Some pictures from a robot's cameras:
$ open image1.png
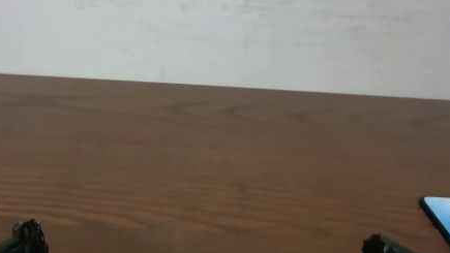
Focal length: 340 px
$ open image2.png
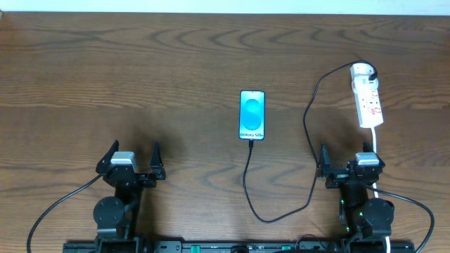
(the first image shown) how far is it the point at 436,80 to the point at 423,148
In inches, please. Best guess: 8.6 in.
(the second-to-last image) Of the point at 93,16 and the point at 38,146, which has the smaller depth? The point at 38,146 is nearer the lens.
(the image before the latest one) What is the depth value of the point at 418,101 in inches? I'd estimate 25.4 in.
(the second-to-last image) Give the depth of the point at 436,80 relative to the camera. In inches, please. Maybe 25.4 in.
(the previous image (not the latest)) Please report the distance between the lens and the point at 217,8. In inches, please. 21.8 in from the camera.
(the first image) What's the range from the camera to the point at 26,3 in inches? Somewhere near 20.8 in.
